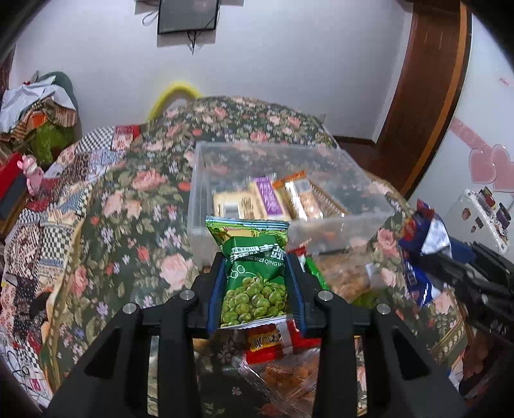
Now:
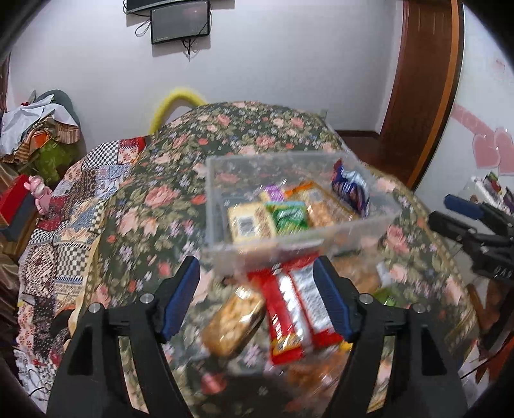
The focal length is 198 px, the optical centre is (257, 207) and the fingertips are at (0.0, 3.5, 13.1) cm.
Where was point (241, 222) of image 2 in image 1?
[225, 209]
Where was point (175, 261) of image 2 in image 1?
[155, 246]
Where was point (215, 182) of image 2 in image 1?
[204, 169]
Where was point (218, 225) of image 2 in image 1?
[202, 211]
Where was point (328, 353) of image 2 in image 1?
[309, 355]
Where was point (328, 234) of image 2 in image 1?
[315, 226]
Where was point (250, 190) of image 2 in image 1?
[239, 180]
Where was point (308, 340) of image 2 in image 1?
[287, 340]
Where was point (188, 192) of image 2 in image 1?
[176, 179]
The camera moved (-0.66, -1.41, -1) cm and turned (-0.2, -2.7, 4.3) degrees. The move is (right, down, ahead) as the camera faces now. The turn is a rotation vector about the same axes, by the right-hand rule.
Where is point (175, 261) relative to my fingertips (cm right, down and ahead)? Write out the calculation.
In image 1: (155, 246)
Lens distortion: significant, but it mostly cancels in the depth
With the camera's turn undone = (155, 246) rotated by (0.2, 2.7, -4.3) degrees = (170, 251)
Disparity in y = 251 - 261 = -10 px
Pixels from centre = 251 - 207 = 44 px
Depth = (focal length * move down - pixels from centre * move ahead) / disparity = (198 * (-1.41) - 44 * (-1)) / (-10) = (-279.18 - (-44)) / (-10) = -235.18 / (-10) = 23.5 cm
Right of the camera ~ -10.6 cm
Down from the camera ~ 6.9 cm
From the fingertips = (right, down, depth) - fingertips = (-10.6, 6.9, 23.5) - (0.0, 3.5, 13.1) = (-10.6, 3.4, 10.4) cm
Between the fingers? no
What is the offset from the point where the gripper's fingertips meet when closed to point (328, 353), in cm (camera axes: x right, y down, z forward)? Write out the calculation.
In image 1: (309, 355)
Lens distortion: too large to triangulate
Depth by eye ~ 13.8 cm
Right of the camera ~ 6.6 cm
Down from the camera ~ 13.5 cm
From the fingertips = (right, down, depth) - fingertips = (6.6, 13.5, 13.8) - (0.0, 3.5, 13.1) = (6.6, 10.0, 0.7) cm
Between the fingers? no
